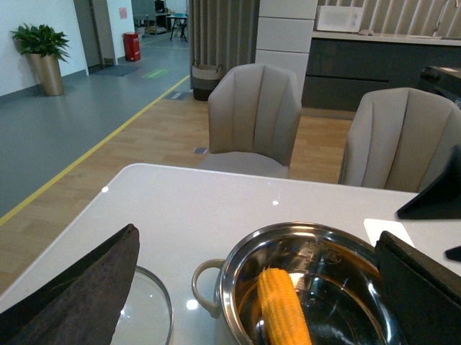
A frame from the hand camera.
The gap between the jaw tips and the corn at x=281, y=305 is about 27.6 cm.
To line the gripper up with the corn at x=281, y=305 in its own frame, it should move 5.2 cm right and 23.3 cm down.
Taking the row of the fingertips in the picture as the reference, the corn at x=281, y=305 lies below it.
